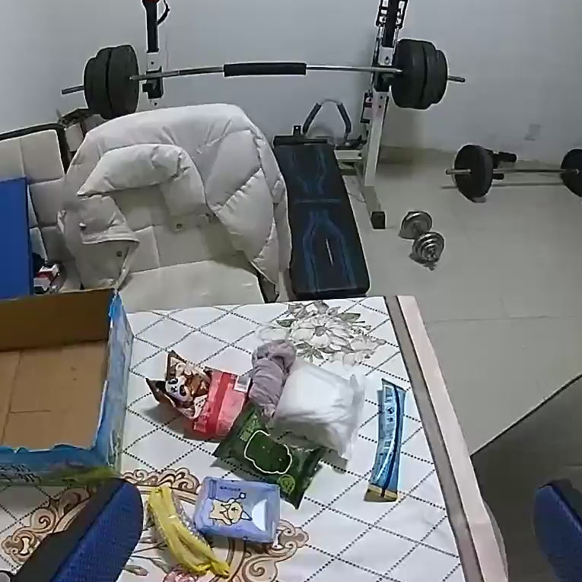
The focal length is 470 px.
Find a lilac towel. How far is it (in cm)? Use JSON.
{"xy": [275, 357], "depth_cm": 62.7}
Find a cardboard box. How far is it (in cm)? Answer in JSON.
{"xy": [17, 395], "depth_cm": 58.6}
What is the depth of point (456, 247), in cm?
202.3
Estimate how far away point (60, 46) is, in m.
1.433
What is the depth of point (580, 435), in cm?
63.1
